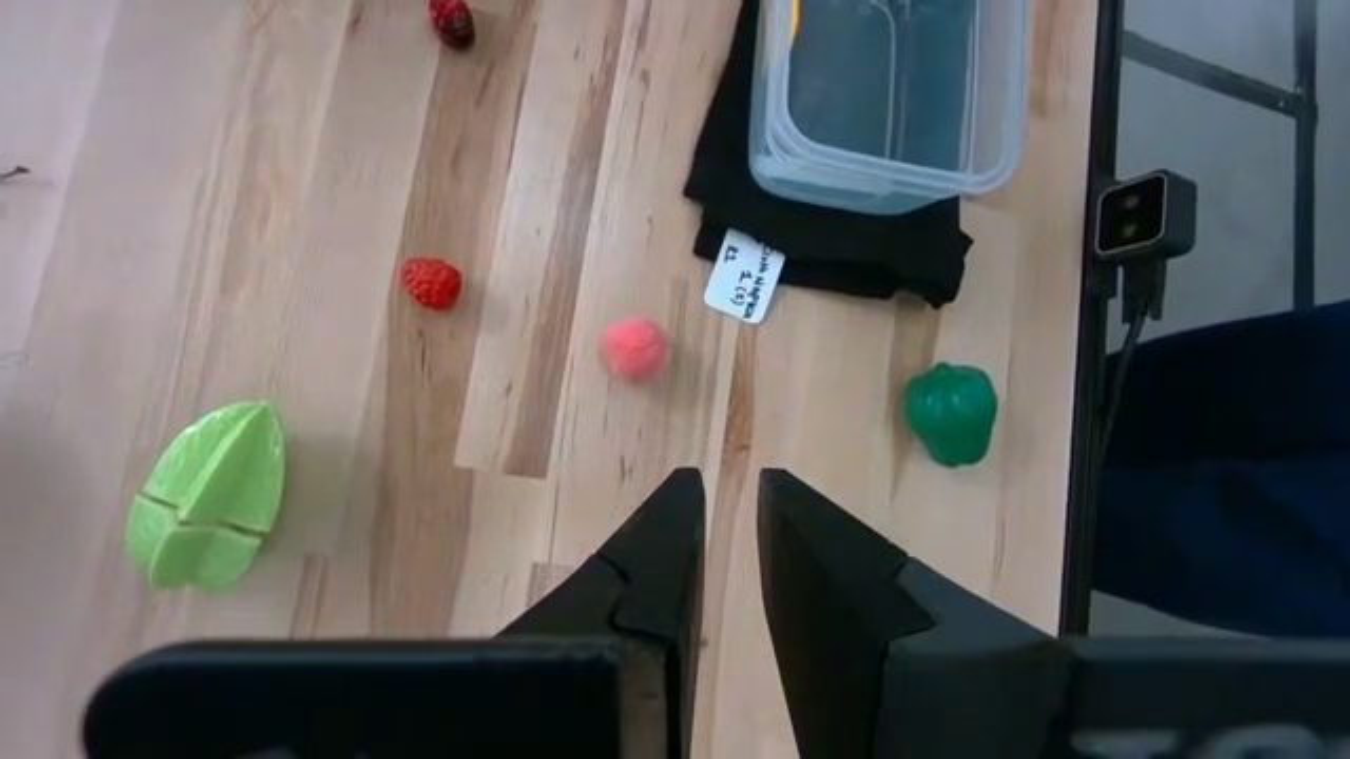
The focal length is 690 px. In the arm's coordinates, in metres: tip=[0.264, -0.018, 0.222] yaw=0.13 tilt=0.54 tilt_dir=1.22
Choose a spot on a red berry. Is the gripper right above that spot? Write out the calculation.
Red berry: at (433, 279)
Spot straight below the gripper: (573, 484)
Offset right in the picture ≈ -0.067 m
Offset up in the picture ≈ 0.094 m
Picture right, in the arm's axes = (cos(yaw), sin(yaw)) = (cos(0.13), sin(0.13)) = (0.992, 0.130)
Picture up, in the arm's axes = (-sin(yaw), cos(yaw)) = (-0.130, 0.992)
Move = offset right × picture right + offset up × picture up = -0.067 × (0.992, 0.130) + 0.094 × (-0.130, 0.992) = (-0.079, 0.085) m
New position = tip + move = (0.264, -0.018) + (-0.079, 0.085) = (0.185, 0.067) m
Length of the move = √((-0.079)² + 0.085²) = 0.116 m
Lined up (within 0.02 m)? 0.116 ≥ 0.02, so no
